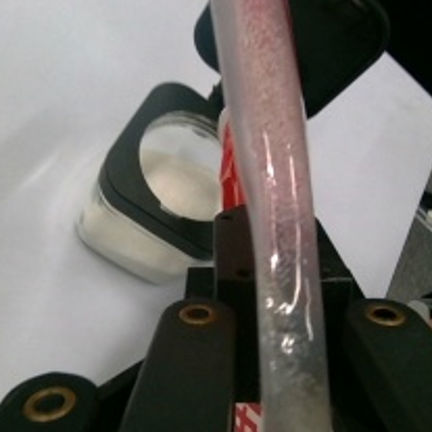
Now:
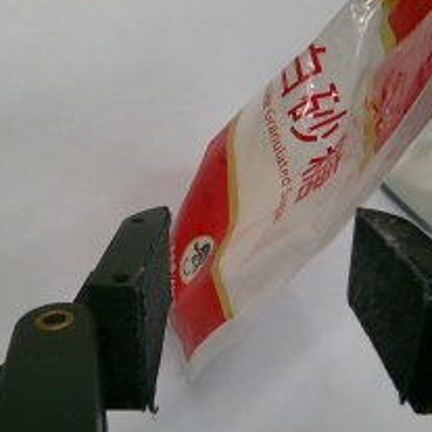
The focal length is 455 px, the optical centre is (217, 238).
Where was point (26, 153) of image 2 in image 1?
out of view
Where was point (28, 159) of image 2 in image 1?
out of view
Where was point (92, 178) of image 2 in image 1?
out of view
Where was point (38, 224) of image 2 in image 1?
out of view
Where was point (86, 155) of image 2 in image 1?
out of view
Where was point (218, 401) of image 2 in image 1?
out of view
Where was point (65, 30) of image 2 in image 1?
out of view
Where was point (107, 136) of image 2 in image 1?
out of view
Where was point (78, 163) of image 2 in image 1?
out of view
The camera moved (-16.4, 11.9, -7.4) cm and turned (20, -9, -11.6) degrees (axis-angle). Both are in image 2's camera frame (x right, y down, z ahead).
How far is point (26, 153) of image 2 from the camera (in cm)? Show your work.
In image 1: out of view, so can't triangulate
Depth ≈ 23.1 cm
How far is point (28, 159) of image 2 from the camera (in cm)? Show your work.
In image 1: out of view, so can't triangulate
Depth ≈ 22.9 cm
